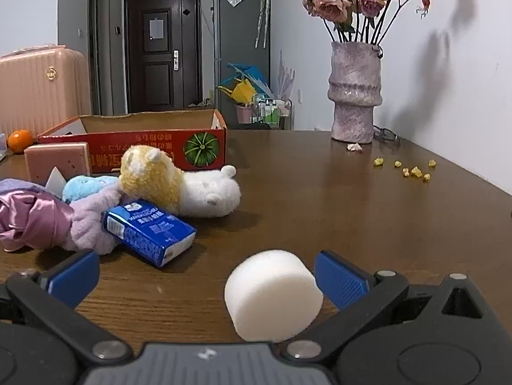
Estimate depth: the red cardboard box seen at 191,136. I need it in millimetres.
It's roughly 524 mm from the lens.
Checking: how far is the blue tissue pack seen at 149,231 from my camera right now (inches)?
About 11.3 in.
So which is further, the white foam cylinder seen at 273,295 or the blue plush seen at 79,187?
The blue plush.
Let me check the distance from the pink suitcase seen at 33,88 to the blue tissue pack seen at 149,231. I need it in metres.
Close to 0.619 m.
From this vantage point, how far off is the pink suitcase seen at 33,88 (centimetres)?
The depth is 70.8 cm.
